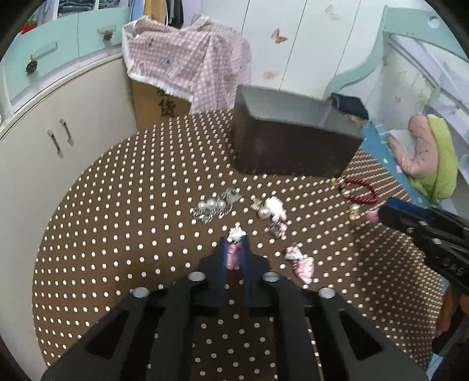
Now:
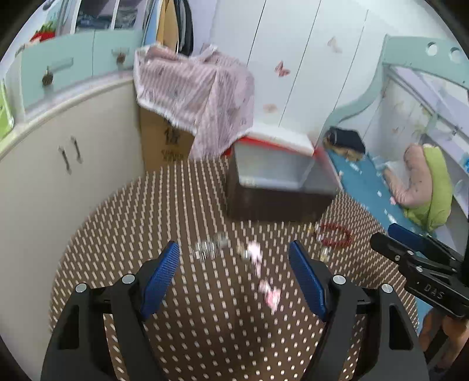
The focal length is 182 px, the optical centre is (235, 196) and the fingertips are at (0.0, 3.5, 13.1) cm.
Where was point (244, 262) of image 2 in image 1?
[263, 221]
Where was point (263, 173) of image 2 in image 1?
[277, 112]
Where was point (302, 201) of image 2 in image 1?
[328, 144]
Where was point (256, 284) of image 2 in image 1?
[283, 249]
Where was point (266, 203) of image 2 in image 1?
[283, 148]
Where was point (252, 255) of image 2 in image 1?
[273, 214]
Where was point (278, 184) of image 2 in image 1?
[298, 122]
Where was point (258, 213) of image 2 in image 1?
[274, 162]
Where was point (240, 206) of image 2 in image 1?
[253, 154]
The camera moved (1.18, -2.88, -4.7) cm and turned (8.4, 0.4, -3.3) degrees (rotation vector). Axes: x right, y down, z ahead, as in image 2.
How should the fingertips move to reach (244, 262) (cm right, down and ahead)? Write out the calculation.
In image 1: (263, 221)
Lens distortion: small
Corrected for the turn = (263, 221) rotated by (-8.4, -0.4, 3.3) degrees = (260, 251)
Disparity in x = 260 - 244 = 16 px
Pixels from centre = 260 - 235 = 25 px
Depth = (focal length * move right - pixels from centre * move ahead) / disparity = (182 * 1.18 - 25 * (-4.7)) / 16 = (214.76 - (-117.5)) / 16 = 332.26 / 16 = 20.8 cm
Right of the camera ~ 1.2 cm
Down from the camera ~ 7.9 cm
Offset = (right, down, depth) - fingertips = (1.2, 7.9, 20.8) - (0.0, 3.5, 13.1) = (1.2, 4.4, 7.7) cm
Is that point where the fingertips would close? no
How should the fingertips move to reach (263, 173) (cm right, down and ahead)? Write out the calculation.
In image 1: (277, 112)
Lens distortion: too large to triangulate
Depth by eye ~ 22.1 cm
Right of the camera = (x - centre x) * depth / focal length = (263 - 235) * 22.1 / 182 = 3.4 cm
Down from the camera = (y - centre y) * depth / focal length = (173 - 196) * 22.1 / 182 = -2.8 cm
Offset = (right, down, depth) - fingertips = (3.4, -2.8, 22.1) - (0.0, 3.5, 13.1) = (3.4, -6.3, 9.0) cm
Is that point where the fingertips would close? no
